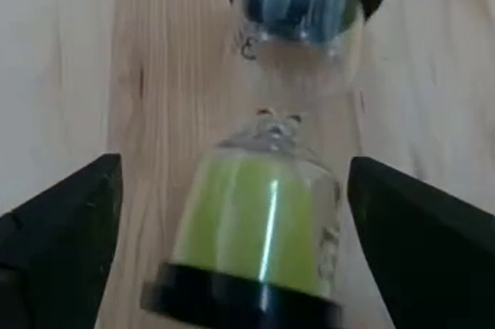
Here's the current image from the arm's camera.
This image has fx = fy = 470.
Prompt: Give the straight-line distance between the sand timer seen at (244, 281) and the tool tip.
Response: Roughly 0.023 meters.

